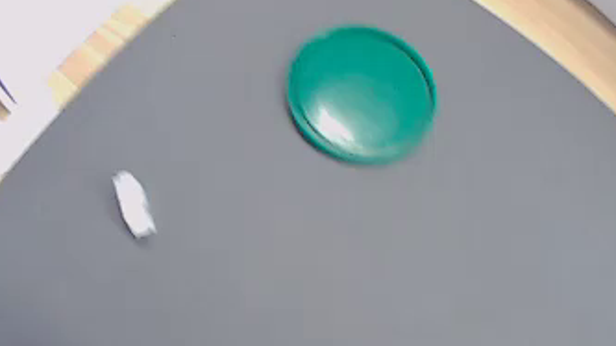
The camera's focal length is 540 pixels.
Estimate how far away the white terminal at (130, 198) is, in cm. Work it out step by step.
Real size ≈ 3.5 cm
Opposite edges: (122, 171), (144, 238)
Size in pixels = √((144 − 122)² + (238 − 171)²) = 71 px
Distance from the camera = focal length × real size / size in pixels = 540 × 3.5 / 71 = 26.6 cm
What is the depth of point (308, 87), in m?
0.296
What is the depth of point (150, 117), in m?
0.292
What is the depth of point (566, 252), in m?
0.256
